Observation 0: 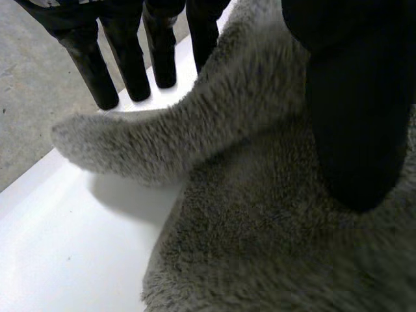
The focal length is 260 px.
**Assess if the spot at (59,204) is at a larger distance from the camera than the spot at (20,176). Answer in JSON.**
{"result": false}

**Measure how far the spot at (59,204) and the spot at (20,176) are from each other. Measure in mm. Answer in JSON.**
{"result_mm": 201}

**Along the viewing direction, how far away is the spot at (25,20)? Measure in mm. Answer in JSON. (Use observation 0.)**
{"result_mm": 438}

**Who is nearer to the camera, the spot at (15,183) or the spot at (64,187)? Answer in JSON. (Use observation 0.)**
{"result": "spot at (64,187)"}

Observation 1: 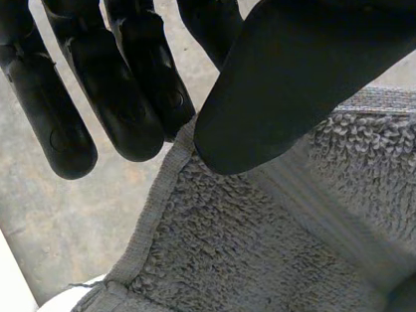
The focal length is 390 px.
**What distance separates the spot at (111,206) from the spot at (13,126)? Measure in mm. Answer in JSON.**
{"result_mm": 223}

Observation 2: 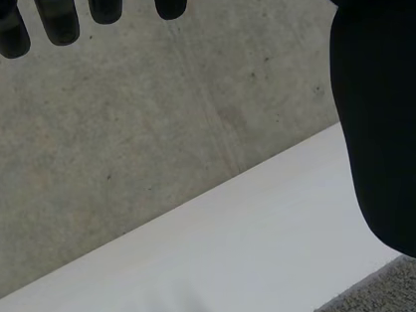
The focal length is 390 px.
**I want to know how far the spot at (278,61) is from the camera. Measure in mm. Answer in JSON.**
{"result_mm": 727}

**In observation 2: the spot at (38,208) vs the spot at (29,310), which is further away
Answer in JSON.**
{"result": "spot at (38,208)"}

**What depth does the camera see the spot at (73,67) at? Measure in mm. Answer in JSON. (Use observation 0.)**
{"result_mm": 494}

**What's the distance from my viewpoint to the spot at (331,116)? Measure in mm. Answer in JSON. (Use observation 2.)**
{"result_mm": 771}

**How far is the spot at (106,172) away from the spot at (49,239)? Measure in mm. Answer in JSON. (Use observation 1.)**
{"result_mm": 160}

